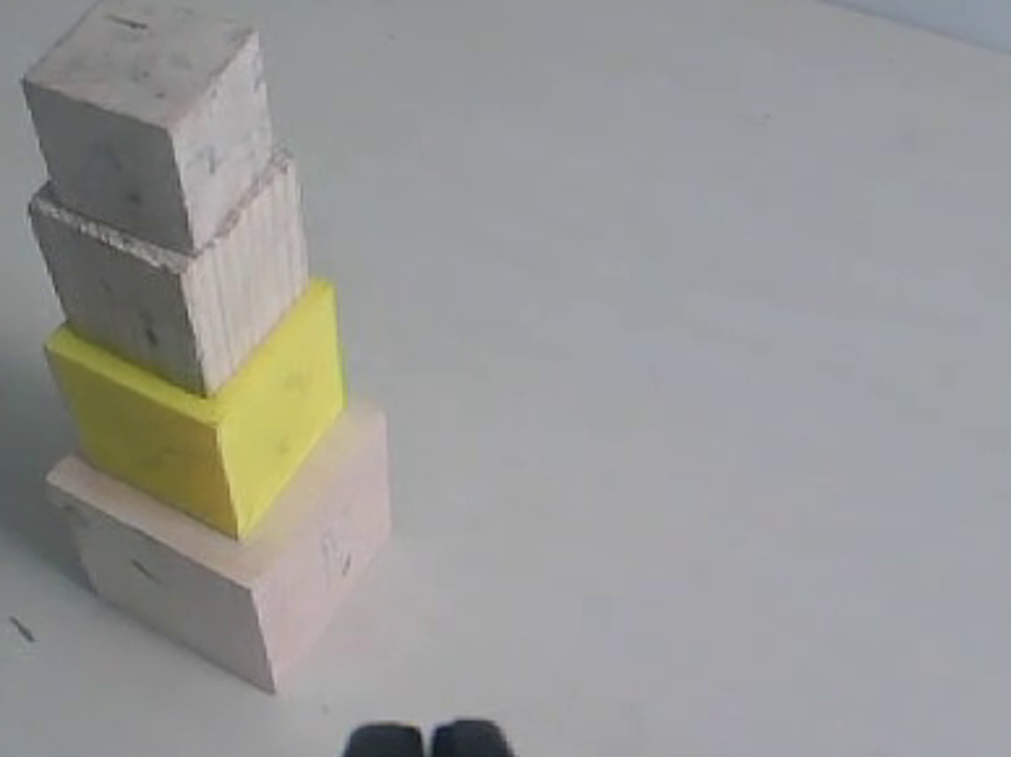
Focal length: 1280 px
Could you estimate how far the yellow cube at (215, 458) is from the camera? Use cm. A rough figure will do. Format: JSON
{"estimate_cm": 36}
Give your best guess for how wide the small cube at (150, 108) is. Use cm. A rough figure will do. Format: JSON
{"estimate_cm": 6}
